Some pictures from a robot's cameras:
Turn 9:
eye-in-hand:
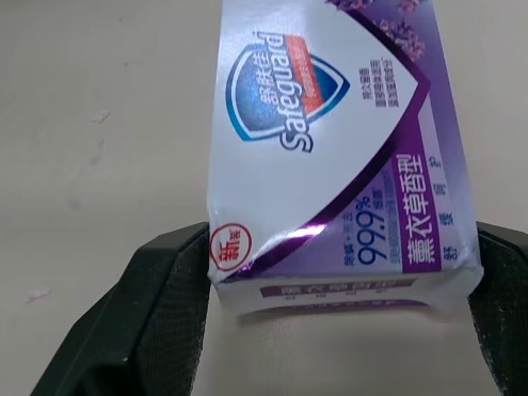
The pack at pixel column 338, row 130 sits 9.1 cm from the camera.
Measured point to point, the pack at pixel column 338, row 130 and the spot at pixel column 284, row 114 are 1.3 cm apart.
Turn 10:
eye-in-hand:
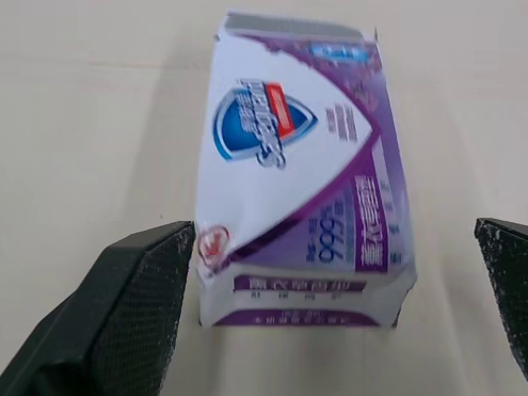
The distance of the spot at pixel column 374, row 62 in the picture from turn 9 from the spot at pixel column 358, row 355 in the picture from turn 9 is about 7.3 cm.
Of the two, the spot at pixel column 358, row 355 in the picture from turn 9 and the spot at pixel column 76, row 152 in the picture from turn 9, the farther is the spot at pixel column 76, row 152 in the picture from turn 9.
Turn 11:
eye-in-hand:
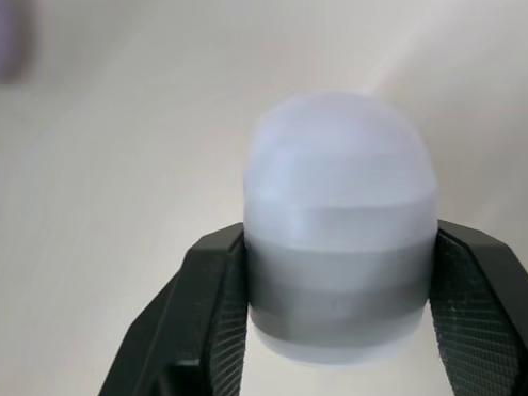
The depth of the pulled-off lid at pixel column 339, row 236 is 7.5 cm.
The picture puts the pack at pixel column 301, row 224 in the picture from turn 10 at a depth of 9.9 cm.
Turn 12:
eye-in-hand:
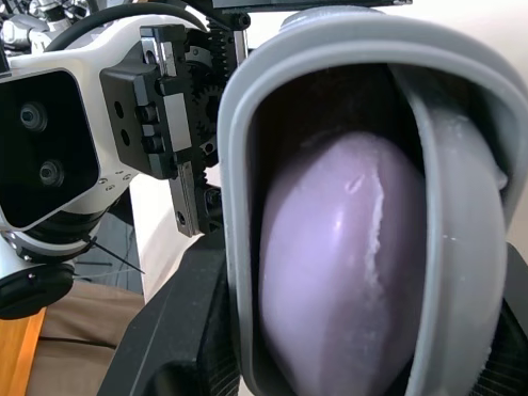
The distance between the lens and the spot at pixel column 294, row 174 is 6.2 cm.
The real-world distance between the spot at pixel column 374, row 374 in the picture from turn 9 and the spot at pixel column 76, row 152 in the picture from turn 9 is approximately 11.8 cm.
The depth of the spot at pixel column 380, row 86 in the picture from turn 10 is 13.0 cm.
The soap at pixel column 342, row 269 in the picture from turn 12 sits 5.2 cm from the camera.
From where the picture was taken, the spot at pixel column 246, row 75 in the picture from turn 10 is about 13.4 cm away.
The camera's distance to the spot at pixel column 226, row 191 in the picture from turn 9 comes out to 8.6 cm.
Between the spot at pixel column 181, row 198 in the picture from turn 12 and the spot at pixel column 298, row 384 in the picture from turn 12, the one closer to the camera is the spot at pixel column 298, row 384 in the picture from turn 12.
